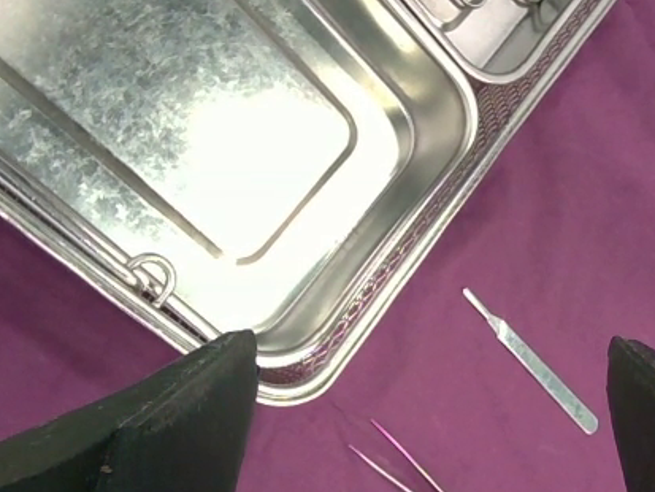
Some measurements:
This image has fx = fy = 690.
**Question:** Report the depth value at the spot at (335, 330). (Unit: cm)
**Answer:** 27.0

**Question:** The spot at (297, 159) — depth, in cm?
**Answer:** 32.4

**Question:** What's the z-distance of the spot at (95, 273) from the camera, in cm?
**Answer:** 22.7

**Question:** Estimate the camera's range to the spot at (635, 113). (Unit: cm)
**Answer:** 41.1

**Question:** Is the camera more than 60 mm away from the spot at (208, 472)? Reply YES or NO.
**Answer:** YES

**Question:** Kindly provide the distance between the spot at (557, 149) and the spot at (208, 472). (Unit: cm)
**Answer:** 31.9

